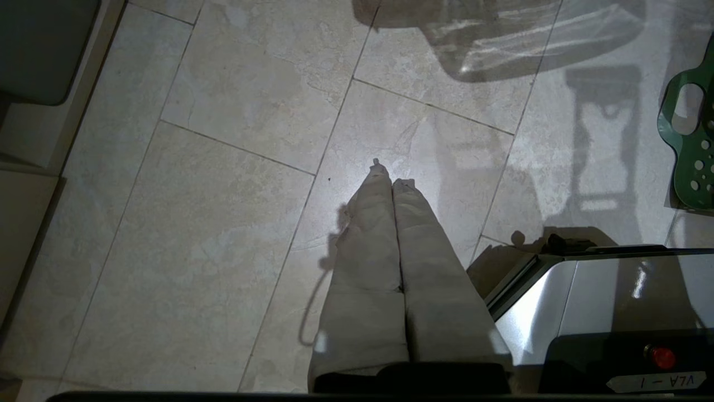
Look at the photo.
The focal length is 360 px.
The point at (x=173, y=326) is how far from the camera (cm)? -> 72 cm
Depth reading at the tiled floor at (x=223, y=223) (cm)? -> 72 cm
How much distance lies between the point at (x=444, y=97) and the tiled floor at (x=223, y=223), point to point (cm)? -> 50 cm
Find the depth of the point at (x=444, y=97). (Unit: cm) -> 71 cm
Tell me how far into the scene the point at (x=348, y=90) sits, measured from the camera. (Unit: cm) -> 72 cm
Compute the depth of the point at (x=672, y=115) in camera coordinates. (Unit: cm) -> 70 cm
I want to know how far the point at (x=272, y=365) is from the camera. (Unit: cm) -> 71 cm
